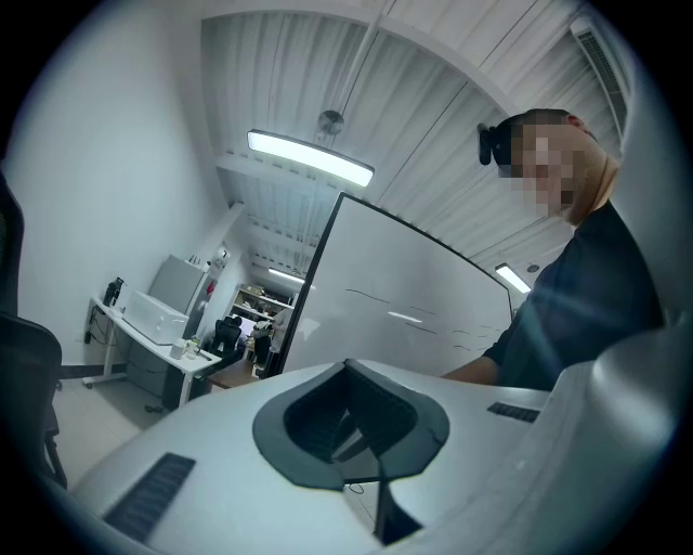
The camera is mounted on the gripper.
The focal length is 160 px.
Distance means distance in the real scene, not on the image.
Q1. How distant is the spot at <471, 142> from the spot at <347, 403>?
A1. approx. 80.8 inches

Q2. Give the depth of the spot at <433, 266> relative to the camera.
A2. approx. 23.4 inches

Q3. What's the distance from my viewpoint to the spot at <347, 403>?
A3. approx. 3.8 inches

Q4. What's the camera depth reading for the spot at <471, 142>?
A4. approx. 42.5 inches

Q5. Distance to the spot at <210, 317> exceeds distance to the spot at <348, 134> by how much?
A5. approx. 33.2 inches

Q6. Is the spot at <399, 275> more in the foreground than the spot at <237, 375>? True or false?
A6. true

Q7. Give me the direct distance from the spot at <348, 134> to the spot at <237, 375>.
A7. approx. 93.1 inches

